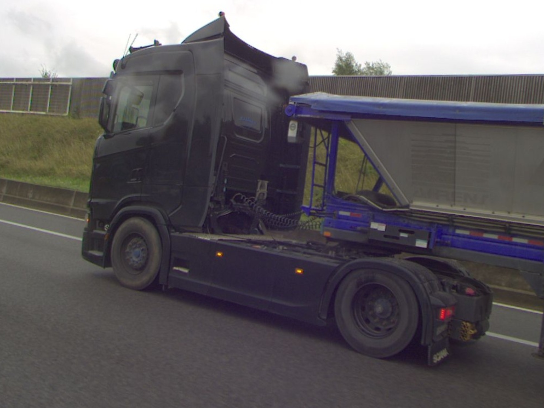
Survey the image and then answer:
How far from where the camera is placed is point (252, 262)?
22.1 feet

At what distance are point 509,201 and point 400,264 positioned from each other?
146 cm

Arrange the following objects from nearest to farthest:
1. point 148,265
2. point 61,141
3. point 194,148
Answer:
point 194,148, point 148,265, point 61,141

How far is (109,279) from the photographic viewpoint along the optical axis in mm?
8516

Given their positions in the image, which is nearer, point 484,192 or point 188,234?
point 484,192

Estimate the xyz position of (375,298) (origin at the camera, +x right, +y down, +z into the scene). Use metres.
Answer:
(1.16, 1.03, 6.05)

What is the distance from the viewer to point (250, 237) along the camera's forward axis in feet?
22.6

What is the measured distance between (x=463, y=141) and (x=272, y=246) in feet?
9.00

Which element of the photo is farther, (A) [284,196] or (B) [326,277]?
(A) [284,196]

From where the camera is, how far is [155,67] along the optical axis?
329 inches

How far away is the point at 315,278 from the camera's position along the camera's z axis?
6235 mm

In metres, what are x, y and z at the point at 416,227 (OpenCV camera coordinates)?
(1.70, 0.26, 6.32)

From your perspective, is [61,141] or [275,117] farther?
[61,141]

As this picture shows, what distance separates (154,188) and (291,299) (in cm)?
272

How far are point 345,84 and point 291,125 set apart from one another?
94.3 inches

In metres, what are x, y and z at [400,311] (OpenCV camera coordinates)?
(1.39, 1.12, 5.82)

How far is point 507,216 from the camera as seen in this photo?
18.7 ft

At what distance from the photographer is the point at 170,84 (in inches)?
310

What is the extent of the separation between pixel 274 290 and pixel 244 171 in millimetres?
1515

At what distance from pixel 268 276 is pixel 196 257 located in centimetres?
118

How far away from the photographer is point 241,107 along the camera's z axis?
7.08 metres

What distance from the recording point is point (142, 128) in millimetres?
7831

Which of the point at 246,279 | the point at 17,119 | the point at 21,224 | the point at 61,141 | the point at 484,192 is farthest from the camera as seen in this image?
the point at 17,119
